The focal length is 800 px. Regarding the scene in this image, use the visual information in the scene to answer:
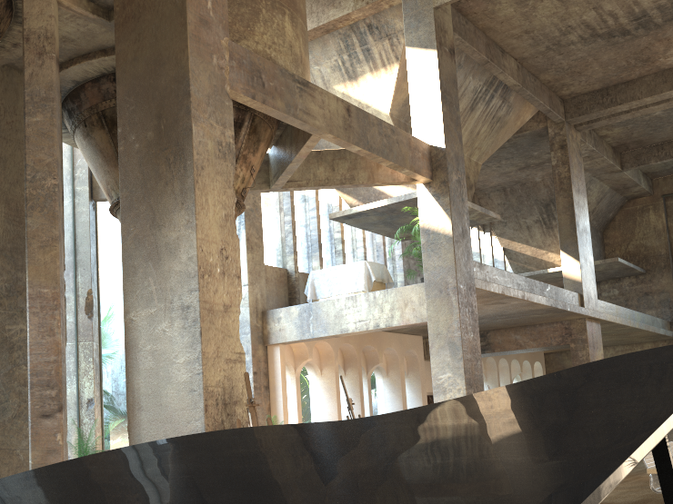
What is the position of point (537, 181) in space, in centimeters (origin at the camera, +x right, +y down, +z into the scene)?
(620, -214, 2548)

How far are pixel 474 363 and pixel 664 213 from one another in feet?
55.8

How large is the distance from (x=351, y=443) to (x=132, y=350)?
7293mm

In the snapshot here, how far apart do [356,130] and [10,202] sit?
5090mm

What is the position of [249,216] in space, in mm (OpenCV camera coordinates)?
(-1810, -728, 16683)

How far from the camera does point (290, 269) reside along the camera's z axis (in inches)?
691

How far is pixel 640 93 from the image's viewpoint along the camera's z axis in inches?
779

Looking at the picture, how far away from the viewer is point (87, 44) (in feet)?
33.0

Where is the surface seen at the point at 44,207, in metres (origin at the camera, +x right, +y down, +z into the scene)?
(-2.97, -0.45, 8.03)

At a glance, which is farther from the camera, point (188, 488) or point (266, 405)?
point (266, 405)

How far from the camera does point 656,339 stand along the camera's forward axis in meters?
26.6

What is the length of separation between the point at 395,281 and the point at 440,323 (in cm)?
798

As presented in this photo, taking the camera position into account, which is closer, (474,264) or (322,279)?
(474,264)

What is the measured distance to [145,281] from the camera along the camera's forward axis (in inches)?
313

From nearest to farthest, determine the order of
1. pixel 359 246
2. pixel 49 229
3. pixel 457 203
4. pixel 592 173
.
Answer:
pixel 49 229 < pixel 457 203 < pixel 359 246 < pixel 592 173

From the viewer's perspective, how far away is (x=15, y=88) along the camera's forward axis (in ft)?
34.3

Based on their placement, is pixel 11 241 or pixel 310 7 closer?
pixel 11 241

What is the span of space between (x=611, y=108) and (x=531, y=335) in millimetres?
5789

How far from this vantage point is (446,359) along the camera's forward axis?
13494mm

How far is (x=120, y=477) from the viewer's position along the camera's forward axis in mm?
1090

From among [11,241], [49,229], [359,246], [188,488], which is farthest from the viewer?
[359,246]

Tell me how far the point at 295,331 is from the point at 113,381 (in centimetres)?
3965

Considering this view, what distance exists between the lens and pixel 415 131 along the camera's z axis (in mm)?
14525
